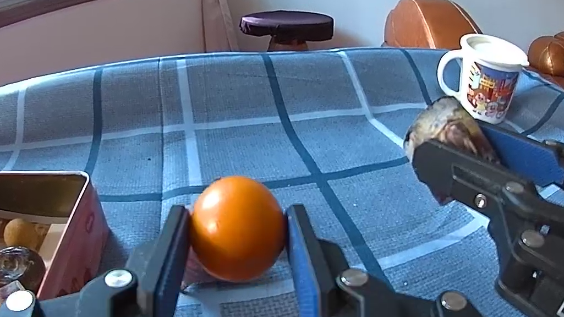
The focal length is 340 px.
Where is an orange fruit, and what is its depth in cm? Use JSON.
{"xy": [239, 223], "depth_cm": 10.4}
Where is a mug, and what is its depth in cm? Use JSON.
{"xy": [492, 61], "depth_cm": 30.6}
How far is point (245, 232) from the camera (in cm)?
10.3
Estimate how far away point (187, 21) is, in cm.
215.7
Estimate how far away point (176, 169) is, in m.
0.294
